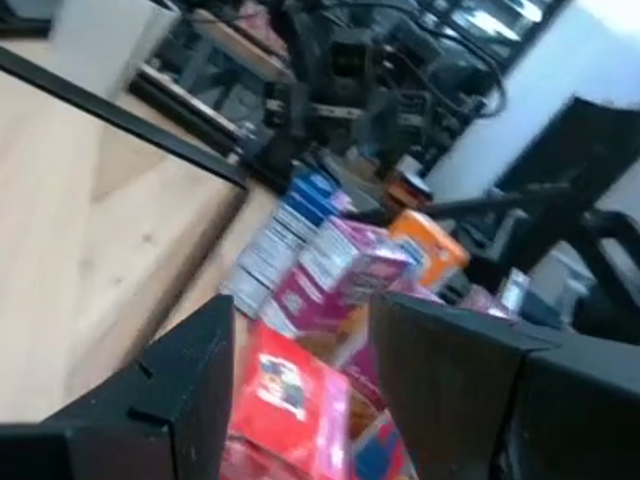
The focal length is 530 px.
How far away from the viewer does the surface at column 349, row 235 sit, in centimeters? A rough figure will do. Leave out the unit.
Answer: 40
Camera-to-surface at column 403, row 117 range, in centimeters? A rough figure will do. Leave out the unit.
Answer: 62
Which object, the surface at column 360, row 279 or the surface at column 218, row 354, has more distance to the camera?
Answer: surface at column 360, row 279
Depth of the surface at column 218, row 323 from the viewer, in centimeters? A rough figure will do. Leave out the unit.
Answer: 9
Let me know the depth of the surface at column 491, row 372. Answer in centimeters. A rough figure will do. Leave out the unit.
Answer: 7
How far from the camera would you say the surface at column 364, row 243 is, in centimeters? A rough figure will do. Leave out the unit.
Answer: 41
